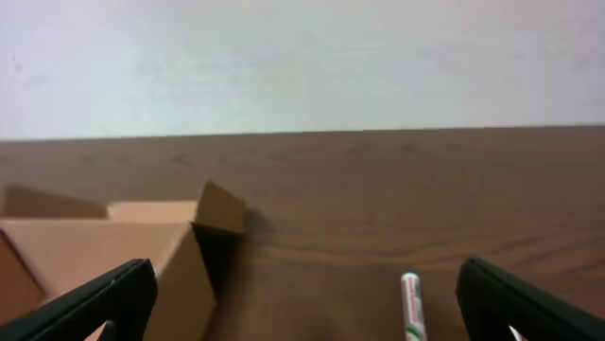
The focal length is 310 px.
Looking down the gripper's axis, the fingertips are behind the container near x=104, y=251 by 15 centimeters.
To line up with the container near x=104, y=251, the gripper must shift left.
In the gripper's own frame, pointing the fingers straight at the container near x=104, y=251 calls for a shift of 18 centimeters to the left and 11 centimeters down.
